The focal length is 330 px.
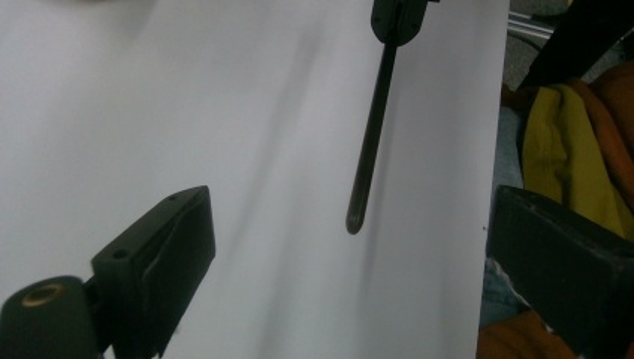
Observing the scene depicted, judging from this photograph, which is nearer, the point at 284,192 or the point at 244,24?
the point at 284,192

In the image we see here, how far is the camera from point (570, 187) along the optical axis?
0.233 m

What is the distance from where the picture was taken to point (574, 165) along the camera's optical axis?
9.20 inches

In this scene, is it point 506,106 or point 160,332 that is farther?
point 506,106

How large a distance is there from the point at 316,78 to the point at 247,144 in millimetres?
66

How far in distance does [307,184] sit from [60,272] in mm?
138

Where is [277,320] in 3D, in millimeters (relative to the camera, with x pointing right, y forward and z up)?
(-21, 170, -74)

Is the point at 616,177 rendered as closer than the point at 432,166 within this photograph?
No

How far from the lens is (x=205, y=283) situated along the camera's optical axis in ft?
0.565

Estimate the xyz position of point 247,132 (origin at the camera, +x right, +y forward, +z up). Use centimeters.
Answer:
(-4.3, 20.2, 2.9)

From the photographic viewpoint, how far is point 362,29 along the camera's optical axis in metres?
0.237

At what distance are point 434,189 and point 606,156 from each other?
0.492 feet

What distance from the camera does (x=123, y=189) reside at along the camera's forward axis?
7.23 inches

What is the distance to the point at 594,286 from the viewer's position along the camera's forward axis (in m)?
0.060

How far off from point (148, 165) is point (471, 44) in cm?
24.2

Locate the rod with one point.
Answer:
(373, 126)

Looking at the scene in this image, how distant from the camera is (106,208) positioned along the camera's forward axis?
0.588 feet

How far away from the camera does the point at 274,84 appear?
0.215 meters
